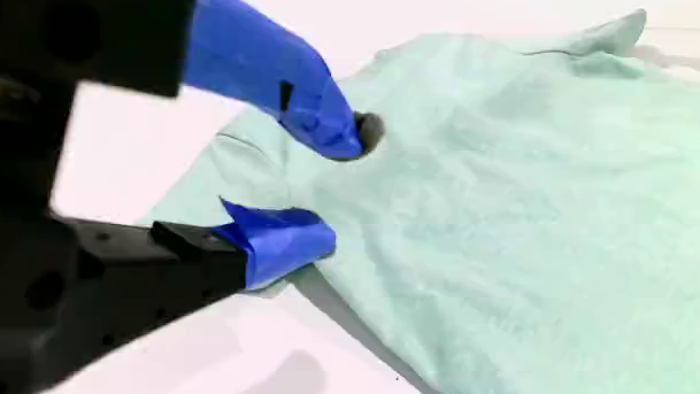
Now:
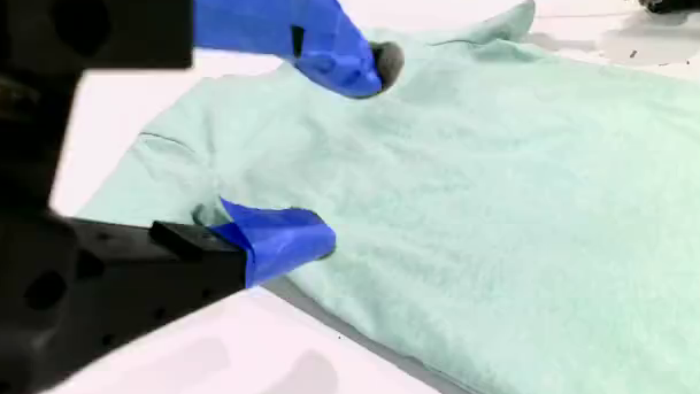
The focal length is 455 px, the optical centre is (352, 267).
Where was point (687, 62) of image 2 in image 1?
out of view
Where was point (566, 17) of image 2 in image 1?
[681, 30]
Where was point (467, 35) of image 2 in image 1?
[564, 45]
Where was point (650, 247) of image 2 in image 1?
out of view
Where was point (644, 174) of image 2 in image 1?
out of view
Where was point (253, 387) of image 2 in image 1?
out of view
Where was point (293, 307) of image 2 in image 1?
[350, 336]
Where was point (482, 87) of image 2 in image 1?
[577, 105]
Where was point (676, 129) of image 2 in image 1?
out of view
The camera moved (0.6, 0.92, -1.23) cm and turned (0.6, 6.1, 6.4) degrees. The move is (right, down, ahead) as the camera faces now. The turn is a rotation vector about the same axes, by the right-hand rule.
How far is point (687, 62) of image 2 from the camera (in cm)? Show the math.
Match in image 1: out of view, so can't triangulate
Estimated depth ~ 23.6 cm
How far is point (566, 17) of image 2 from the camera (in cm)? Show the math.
Match in image 1: (681, 30)
Lens distortion: small
With the camera's turn undone = (681, 30) rotated by (-0.6, -6.1, -6.4) degrees = (585, 21)
Disparity in x = 585 - 566 = 19 px
Pixels from centre = 585 - 352 = 233 px
Depth = (focal length * move right - pixels from centre * move ahead) / disparity = (455 * 0.6 - 233 * (-1.23)) / 19 = (273 - (-286.59)) / 19 = 559.59 / 19 = 29.5 cm
